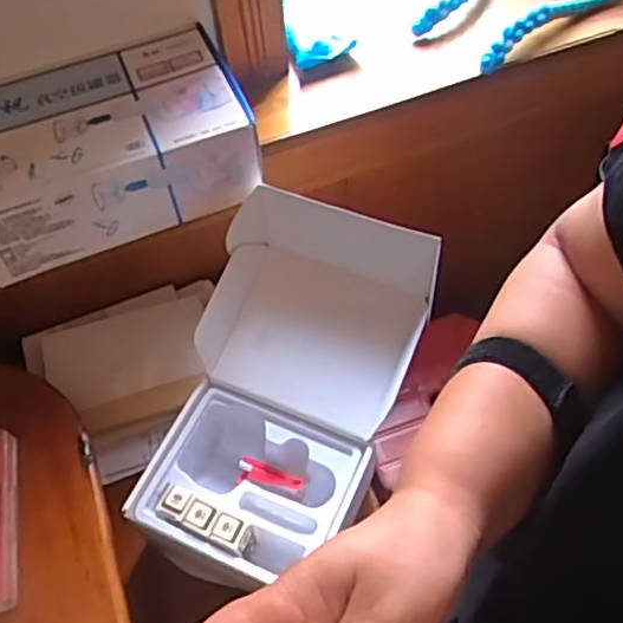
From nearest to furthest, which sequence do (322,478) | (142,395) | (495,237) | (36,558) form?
1. (36,558)
2. (322,478)
3. (142,395)
4. (495,237)

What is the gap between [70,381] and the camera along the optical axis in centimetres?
83.1

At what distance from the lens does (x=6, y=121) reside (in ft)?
2.431

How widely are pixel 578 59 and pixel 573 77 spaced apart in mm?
29

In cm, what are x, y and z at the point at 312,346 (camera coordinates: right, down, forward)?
(0.1, 4.0, 76.9)

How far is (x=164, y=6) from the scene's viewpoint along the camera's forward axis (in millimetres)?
835

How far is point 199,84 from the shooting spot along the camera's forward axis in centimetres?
75.1

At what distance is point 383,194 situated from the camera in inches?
40.55

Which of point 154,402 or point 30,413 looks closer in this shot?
point 30,413

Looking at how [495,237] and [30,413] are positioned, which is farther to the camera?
[495,237]

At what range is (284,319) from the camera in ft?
2.538

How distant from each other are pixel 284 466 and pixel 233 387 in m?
0.104

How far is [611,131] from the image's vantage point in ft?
3.705

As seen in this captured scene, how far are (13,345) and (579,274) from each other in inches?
30.56

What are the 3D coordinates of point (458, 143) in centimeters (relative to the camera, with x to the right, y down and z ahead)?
(21.6, -24.8, 101.1)

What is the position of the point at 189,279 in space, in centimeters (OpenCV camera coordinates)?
(-17.7, -4.6, 97.9)

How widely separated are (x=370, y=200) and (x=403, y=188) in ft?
0.190

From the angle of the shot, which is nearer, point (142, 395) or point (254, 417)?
point (254, 417)

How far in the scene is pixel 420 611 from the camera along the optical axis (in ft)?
0.883

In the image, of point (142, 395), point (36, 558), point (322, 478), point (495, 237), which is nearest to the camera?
point (36, 558)

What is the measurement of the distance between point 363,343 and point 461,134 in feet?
1.313

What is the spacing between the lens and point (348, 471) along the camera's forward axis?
711mm

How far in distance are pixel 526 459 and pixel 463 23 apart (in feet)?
2.844
